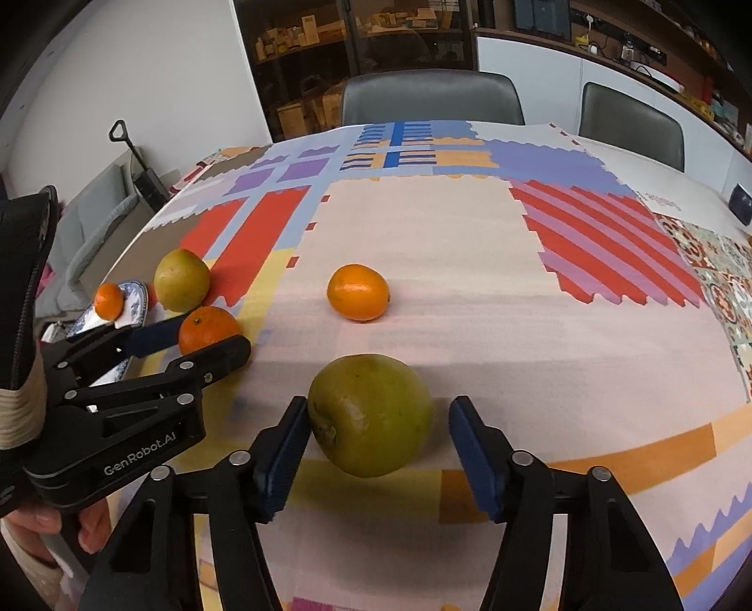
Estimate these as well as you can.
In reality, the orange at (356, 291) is 3.5 cm wide.
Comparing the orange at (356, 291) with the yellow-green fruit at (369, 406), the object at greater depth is the orange.
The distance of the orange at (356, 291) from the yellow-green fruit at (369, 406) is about 7.5 cm.
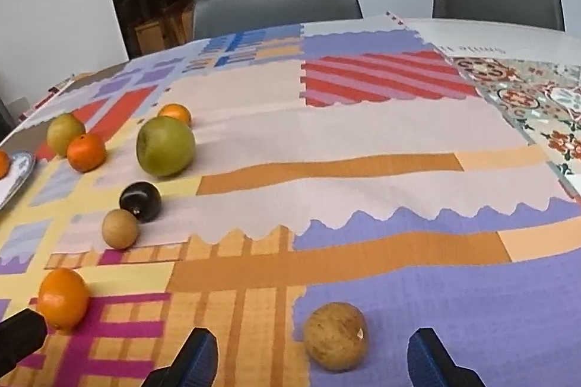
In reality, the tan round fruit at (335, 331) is 2.7 cm wide.
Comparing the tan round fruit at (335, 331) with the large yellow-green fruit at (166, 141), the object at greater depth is the large yellow-green fruit.
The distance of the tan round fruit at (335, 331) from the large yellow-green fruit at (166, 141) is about 19.3 cm.
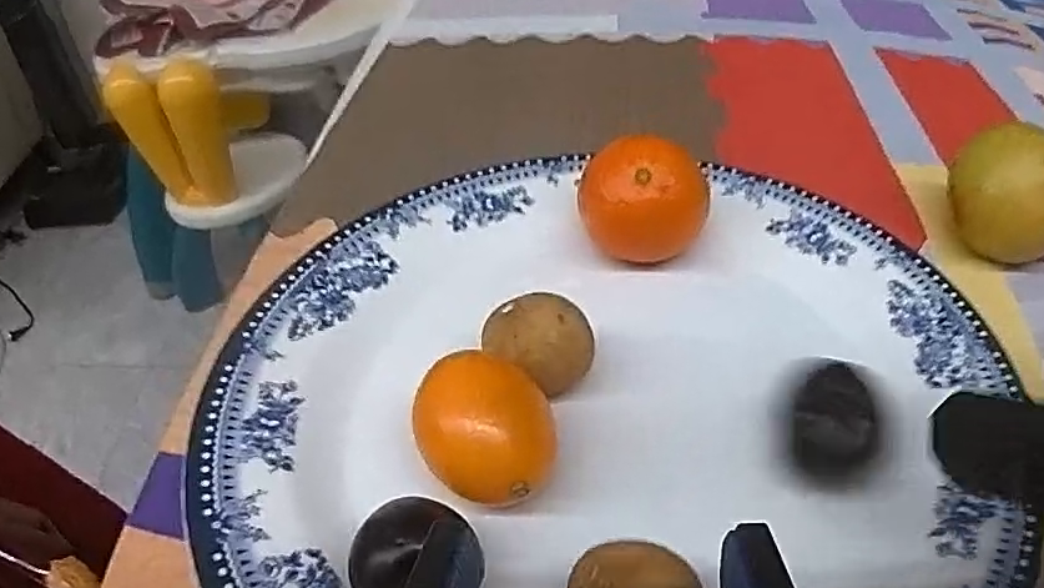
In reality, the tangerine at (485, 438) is 3.3 cm wide.
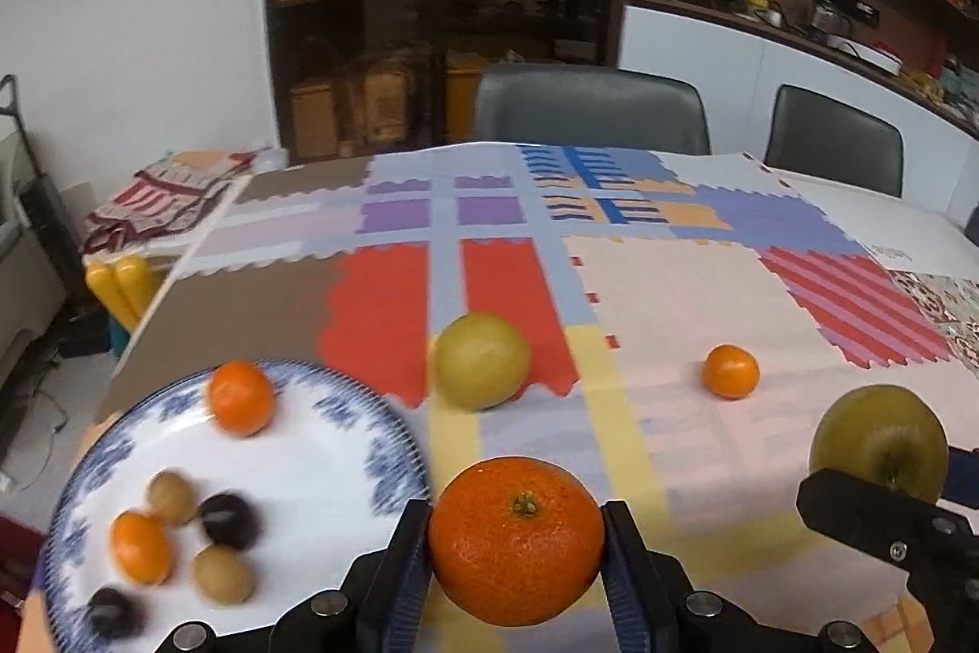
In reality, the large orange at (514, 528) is 3.8 cm wide.
